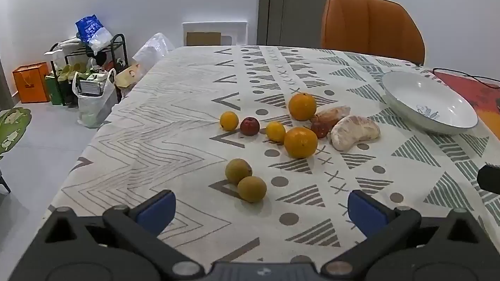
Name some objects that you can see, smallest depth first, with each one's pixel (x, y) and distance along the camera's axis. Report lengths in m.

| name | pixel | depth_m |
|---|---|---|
| small yellow fruit | [251, 189] | 0.241 |
| brown round fruit | [236, 169] | 0.258 |
| orange fruit | [300, 142] | 0.292 |
| small yellow fruit | [275, 131] | 0.323 |
| small red fruit | [249, 126] | 0.332 |
| small yellow fruit | [229, 120] | 0.336 |
| brown round fruit | [321, 129] | 0.337 |
| peeled citrus segment | [350, 130] | 0.338 |
| orange fruit | [302, 106] | 0.360 |
| white bowl | [432, 106] | 0.443 |
| blue plastic package | [91, 31] | 1.449 |
| white plastic bag | [93, 111] | 1.461 |
| white plastic bag | [102, 38] | 1.502 |
| white plastic bag | [156, 48] | 1.550 |
| black metal rack | [118, 41] | 1.640 |

